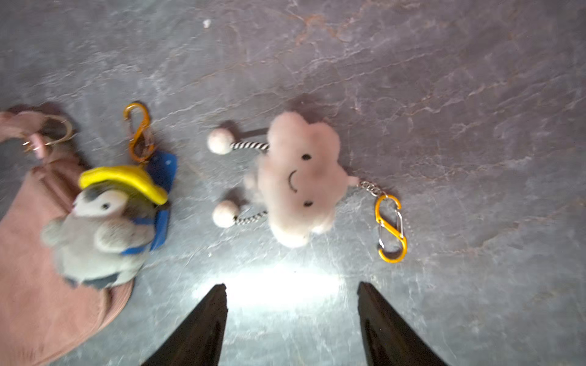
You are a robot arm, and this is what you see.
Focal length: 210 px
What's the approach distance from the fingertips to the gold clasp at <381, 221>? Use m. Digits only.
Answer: 0.082
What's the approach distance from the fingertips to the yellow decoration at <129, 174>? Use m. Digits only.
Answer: 0.080
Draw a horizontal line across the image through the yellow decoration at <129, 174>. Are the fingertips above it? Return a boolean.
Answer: false
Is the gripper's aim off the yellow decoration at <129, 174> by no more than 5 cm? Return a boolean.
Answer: false
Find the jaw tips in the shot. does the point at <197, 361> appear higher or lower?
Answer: lower
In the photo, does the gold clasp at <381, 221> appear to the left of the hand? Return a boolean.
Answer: false
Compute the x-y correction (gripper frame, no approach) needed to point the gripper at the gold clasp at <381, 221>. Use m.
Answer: right by 0.079 and down by 0.022
